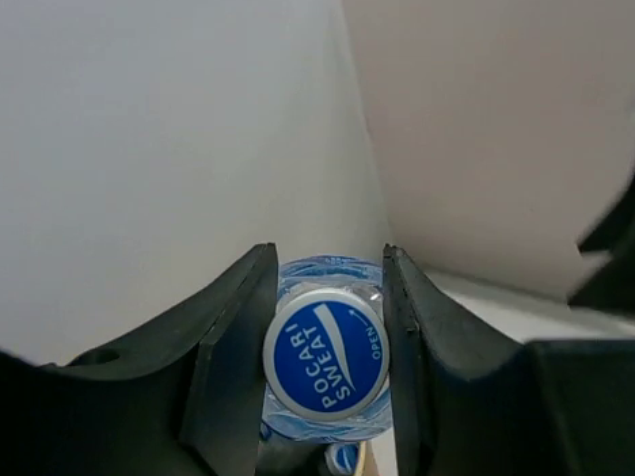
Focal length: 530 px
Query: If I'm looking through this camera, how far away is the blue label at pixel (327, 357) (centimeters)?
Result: 12.5
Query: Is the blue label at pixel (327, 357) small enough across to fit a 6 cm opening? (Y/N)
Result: Y
